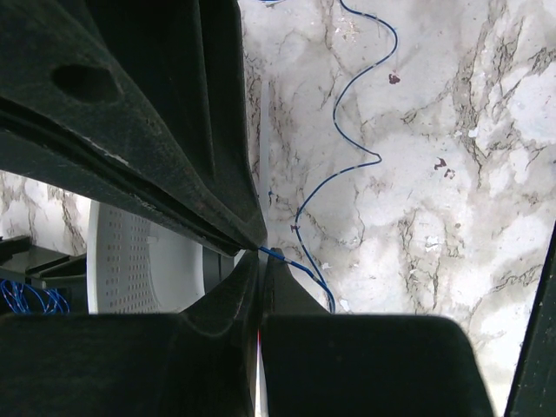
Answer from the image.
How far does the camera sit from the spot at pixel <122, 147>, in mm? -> Around 65 mm
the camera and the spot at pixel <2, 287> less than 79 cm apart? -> Yes
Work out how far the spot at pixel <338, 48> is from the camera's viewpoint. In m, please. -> Around 0.282 m
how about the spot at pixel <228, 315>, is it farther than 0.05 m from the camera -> Yes
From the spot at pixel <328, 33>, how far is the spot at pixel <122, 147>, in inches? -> Around 10.5 in
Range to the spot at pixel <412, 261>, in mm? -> Around 300 mm
